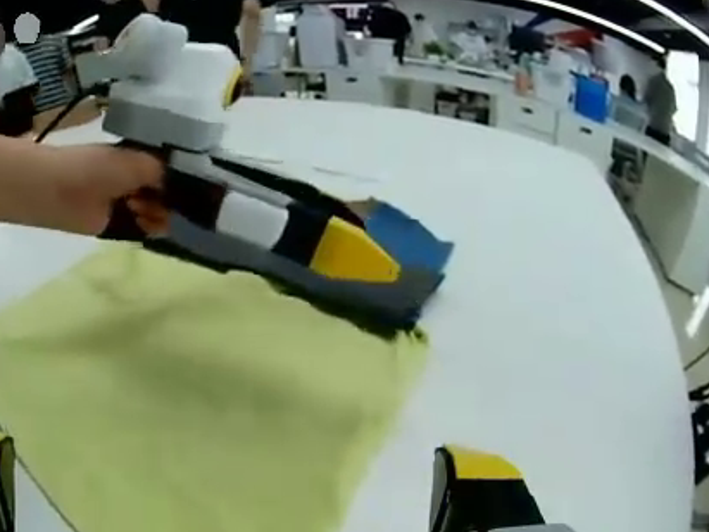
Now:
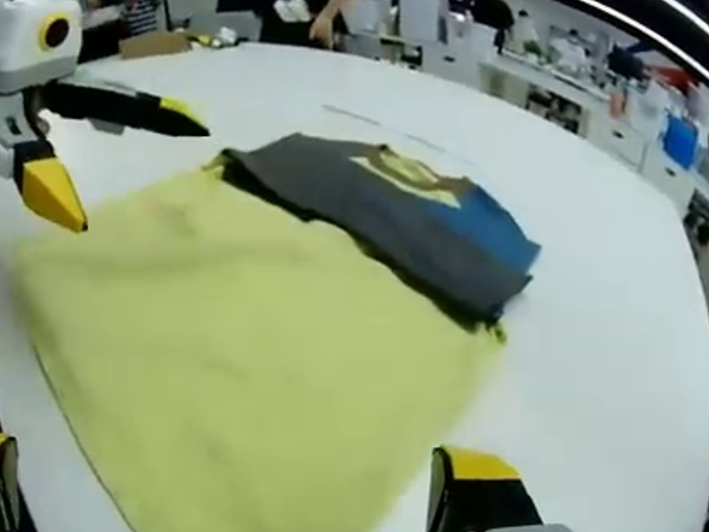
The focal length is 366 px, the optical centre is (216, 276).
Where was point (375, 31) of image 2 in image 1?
[277, 66]
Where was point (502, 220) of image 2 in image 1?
[412, 228]
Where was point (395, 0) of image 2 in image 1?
[294, 31]
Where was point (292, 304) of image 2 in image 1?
[220, 351]
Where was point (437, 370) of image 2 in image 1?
[363, 381]
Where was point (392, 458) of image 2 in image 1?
[335, 466]
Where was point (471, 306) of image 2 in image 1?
[388, 316]
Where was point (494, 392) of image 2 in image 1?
[424, 387]
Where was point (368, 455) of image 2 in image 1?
[312, 468]
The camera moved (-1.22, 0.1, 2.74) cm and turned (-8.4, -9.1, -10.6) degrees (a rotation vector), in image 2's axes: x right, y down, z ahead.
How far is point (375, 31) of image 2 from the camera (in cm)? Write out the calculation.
Match in image 1: (277, 66)
Lens distortion: too large to triangulate
Depth: about 200.9 cm
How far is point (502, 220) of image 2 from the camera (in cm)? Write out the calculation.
Match in image 1: (412, 228)
Lens distortion: too large to triangulate
Depth: about 28.1 cm
